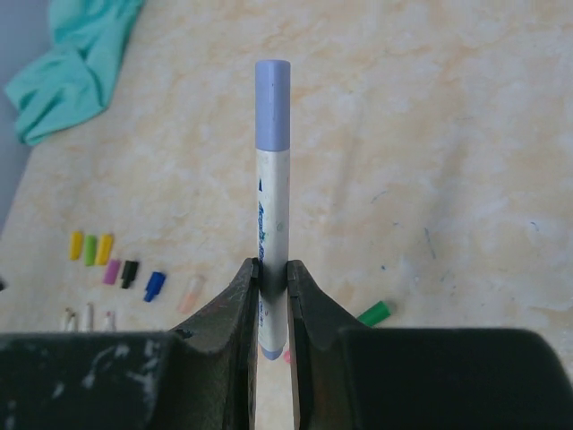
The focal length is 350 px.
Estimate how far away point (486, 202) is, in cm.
24.7
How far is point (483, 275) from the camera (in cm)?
23.7
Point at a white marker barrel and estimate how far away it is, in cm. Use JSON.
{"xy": [271, 72], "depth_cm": 11.7}
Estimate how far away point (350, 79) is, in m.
0.331
